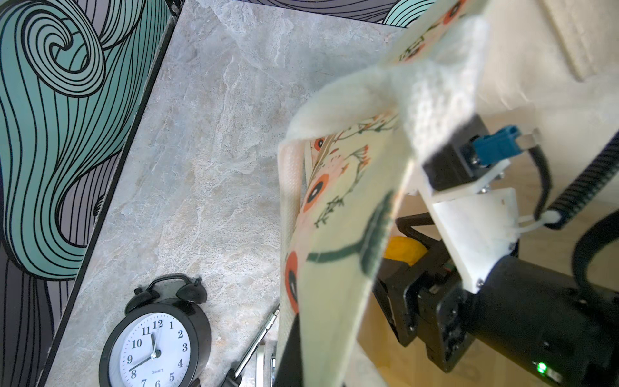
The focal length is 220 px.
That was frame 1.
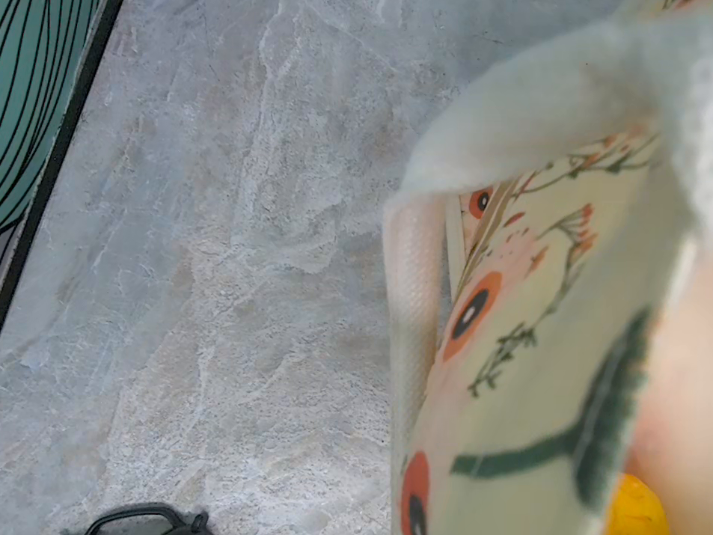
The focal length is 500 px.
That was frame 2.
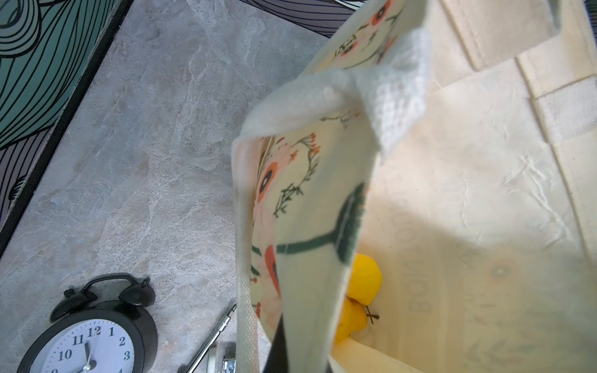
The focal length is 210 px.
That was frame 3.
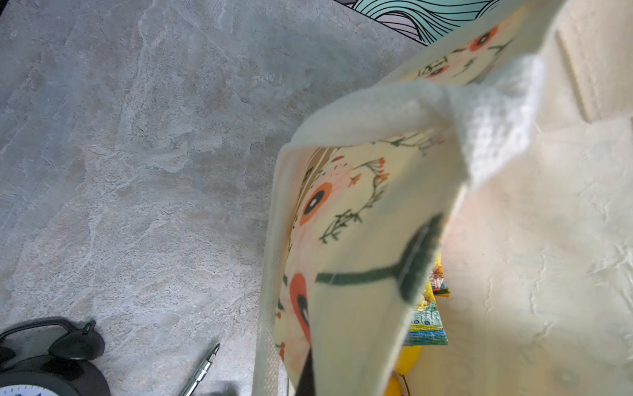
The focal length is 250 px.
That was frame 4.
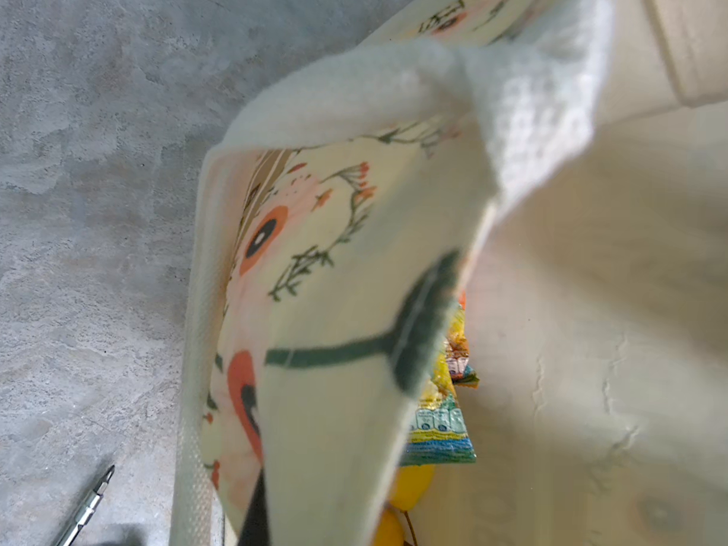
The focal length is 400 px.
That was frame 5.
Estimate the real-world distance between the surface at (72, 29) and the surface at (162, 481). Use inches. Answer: 13.1 in
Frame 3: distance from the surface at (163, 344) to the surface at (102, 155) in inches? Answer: 9.8 in
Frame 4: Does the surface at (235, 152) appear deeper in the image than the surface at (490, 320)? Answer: Yes
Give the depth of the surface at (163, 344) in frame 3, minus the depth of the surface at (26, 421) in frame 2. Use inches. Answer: -3.4 in
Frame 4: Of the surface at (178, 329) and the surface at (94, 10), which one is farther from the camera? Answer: The surface at (94, 10)
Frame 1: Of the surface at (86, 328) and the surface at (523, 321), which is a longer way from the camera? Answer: The surface at (86, 328)
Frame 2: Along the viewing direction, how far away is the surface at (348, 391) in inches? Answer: 12.8 in
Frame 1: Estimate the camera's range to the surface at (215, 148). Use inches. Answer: 13.9 in
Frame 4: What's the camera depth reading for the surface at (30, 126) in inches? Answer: 10.4 in
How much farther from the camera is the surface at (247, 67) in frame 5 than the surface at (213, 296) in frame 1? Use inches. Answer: 2.3 in
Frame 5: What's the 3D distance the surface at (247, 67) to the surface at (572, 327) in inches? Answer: 12.9 in
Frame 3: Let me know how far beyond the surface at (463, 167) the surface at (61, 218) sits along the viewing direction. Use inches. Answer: 1.4 in
